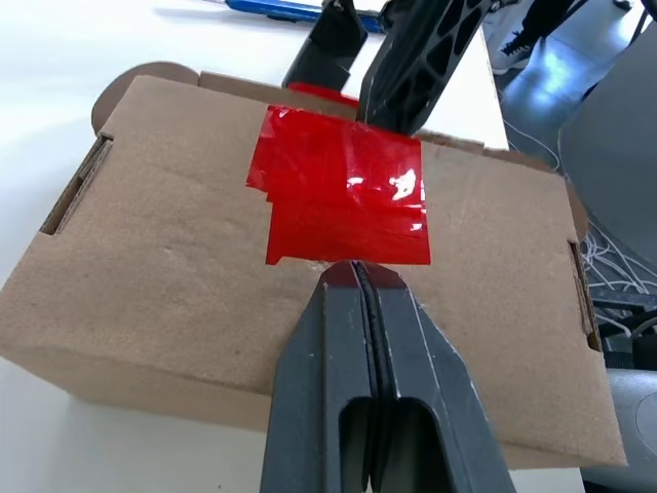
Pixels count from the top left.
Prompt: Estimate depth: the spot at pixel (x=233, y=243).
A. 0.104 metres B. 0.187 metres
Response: A. 0.104 metres

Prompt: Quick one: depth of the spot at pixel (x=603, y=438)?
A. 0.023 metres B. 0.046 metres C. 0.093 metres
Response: C. 0.093 metres

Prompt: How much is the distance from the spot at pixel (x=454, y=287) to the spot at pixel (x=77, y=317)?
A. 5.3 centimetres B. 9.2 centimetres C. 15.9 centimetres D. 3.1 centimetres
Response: B. 9.2 centimetres

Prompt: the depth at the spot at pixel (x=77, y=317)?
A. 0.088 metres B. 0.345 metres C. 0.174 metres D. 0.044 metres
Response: A. 0.088 metres

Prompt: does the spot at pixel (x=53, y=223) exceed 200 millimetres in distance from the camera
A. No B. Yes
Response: A. No

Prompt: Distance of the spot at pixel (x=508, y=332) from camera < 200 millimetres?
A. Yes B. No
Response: A. Yes

